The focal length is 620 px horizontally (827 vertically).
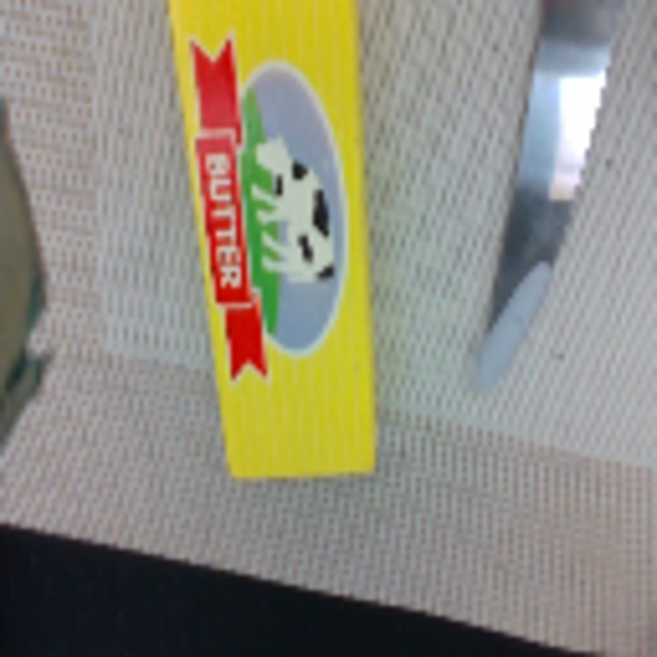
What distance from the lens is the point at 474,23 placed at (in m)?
0.15

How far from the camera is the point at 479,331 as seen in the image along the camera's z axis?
17.1 cm

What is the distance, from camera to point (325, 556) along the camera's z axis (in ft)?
0.61

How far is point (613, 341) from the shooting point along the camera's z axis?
174 millimetres

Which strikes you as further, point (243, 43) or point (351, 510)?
point (351, 510)

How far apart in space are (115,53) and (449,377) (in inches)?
4.12

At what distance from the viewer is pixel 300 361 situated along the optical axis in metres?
0.15

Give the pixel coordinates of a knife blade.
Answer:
(536, 243)

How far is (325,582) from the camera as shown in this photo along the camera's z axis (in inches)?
7.41

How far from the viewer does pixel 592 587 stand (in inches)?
7.68

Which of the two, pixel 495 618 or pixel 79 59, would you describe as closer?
pixel 79 59

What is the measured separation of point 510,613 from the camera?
19.6cm

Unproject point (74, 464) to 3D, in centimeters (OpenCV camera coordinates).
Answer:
(-6.8, 2.6, 16.8)

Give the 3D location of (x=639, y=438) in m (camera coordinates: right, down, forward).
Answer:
(0.090, 0.023, 0.183)

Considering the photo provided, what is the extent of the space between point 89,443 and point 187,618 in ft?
0.16

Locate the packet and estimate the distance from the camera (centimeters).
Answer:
[284, 238], 14.5 centimeters

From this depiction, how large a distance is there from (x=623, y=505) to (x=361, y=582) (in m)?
0.08

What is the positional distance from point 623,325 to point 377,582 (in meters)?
0.09
